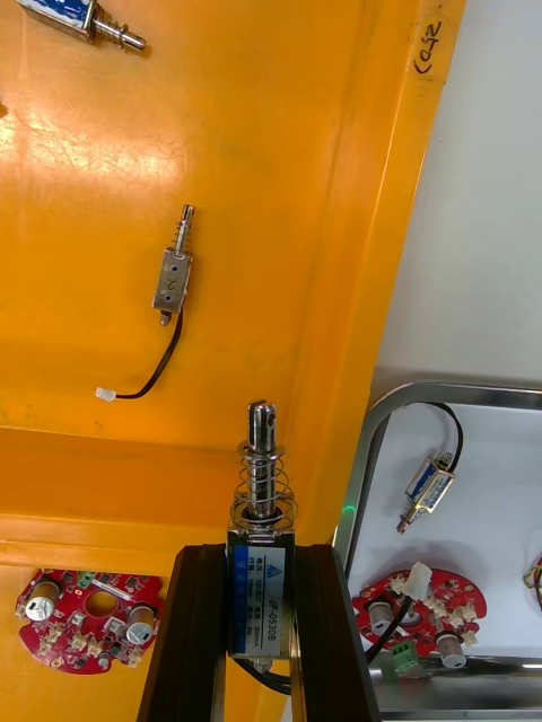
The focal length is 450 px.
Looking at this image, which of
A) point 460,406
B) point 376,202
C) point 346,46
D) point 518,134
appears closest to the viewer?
point 376,202

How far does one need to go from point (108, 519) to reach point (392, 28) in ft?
0.78

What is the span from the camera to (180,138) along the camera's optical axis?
0.705 feet

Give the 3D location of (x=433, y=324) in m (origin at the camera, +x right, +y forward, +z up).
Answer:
(0.100, 0.256, 0.015)

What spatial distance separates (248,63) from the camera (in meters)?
0.21

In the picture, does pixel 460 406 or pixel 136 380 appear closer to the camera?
pixel 136 380

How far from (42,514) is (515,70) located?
31.3cm

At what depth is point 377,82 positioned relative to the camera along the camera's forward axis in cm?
18.0

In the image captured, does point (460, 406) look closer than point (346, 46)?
No

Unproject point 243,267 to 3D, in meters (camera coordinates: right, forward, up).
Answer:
(-0.009, 0.236, 0.044)

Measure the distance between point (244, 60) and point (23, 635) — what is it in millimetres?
358

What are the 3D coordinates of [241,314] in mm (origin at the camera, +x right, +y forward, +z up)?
(-11, 244, 20)

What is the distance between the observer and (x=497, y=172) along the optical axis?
0.23 meters

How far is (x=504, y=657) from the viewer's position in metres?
0.34

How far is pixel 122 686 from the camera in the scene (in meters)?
0.32

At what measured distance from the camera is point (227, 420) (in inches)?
10.35

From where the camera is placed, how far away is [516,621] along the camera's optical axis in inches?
13.11

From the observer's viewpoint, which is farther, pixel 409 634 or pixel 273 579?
pixel 409 634

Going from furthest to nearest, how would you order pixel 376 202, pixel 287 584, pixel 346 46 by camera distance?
1. pixel 346 46
2. pixel 376 202
3. pixel 287 584

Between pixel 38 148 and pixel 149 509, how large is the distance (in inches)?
7.16

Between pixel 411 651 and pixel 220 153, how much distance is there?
0.35 meters

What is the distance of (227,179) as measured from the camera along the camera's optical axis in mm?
222

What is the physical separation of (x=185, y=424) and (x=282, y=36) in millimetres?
206
